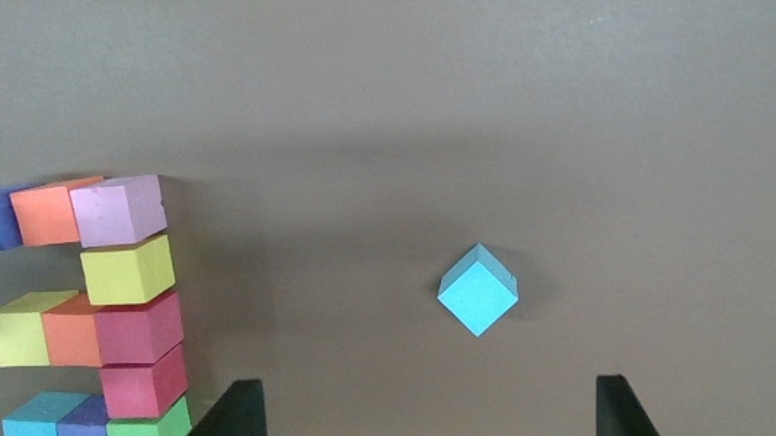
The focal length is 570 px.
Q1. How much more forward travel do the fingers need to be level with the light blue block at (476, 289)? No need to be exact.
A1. 39 centimeters

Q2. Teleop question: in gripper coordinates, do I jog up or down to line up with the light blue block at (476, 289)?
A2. down

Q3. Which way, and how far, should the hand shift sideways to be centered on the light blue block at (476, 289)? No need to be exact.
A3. right: 2 centimeters

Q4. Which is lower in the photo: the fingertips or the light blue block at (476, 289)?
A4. the fingertips

